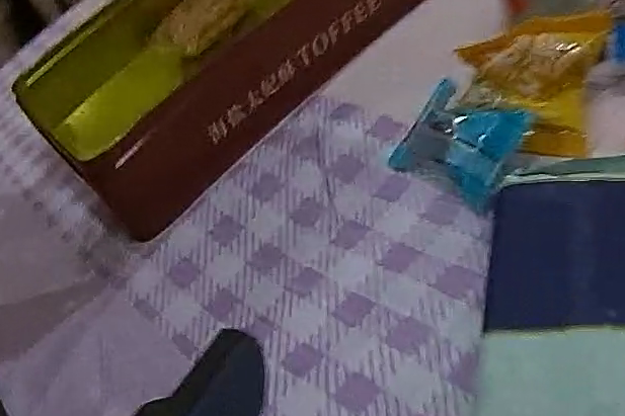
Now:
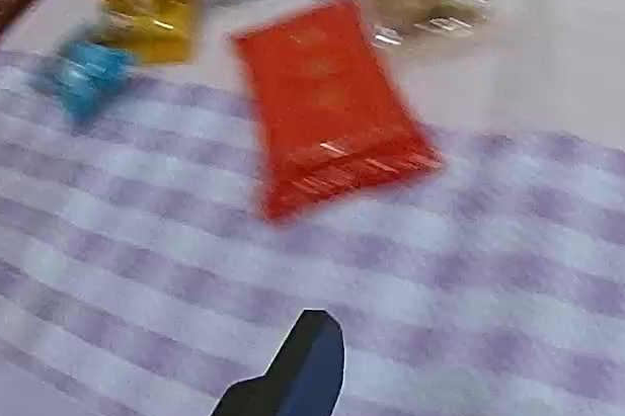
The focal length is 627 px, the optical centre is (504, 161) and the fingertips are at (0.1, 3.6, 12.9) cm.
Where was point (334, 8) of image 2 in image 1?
out of view
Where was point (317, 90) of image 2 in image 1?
out of view
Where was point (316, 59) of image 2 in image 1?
out of view
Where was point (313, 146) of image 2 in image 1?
out of view
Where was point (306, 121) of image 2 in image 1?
out of view
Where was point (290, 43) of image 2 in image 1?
out of view
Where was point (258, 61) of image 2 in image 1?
out of view
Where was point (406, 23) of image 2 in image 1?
out of view
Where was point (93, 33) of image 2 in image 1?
[462, 107]
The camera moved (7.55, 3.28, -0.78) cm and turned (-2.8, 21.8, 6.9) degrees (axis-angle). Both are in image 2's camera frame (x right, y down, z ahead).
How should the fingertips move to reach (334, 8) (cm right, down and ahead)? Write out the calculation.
Match in image 1: out of view, so can't triangulate
Depth by eye ≈ 25.7 cm
Right of the camera ≈ -7.3 cm
Down from the camera ≈ -6.6 cm
From the fingertips = (right, down, depth) - fingertips = (-7.3, -6.6, 25.7) - (0.1, 3.6, 12.9) = (-7.4, -10.2, 12.8) cm
Would the fingertips close on that exact spot? no
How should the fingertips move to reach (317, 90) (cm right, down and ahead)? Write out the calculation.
Match in image 1: out of view, so can't triangulate
Depth by eye ≈ 22.2 cm
Right of the camera ≈ -6.9 cm
Down from the camera ≈ -2.6 cm
From the fingertips = (right, down, depth) - fingertips = (-6.9, -2.6, 22.2) - (0.1, 3.6, 12.9) = (-7.0, -6.2, 9.3) cm
Would the fingertips close on that exact spot? no
